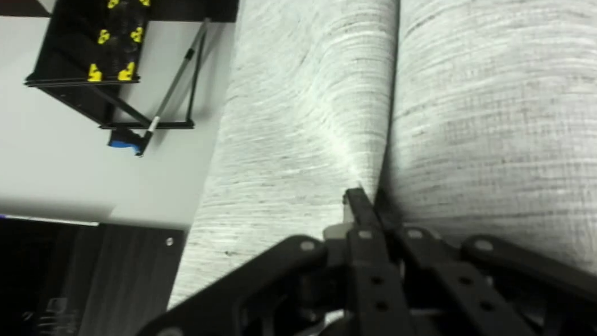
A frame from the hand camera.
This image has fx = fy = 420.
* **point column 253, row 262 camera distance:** 0.11 m
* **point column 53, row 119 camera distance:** 1.73 m
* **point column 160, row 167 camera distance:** 1.66 m
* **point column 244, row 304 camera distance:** 0.10 m
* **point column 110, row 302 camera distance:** 1.50 m
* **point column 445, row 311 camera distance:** 0.10 m
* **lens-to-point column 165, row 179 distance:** 1.64 m
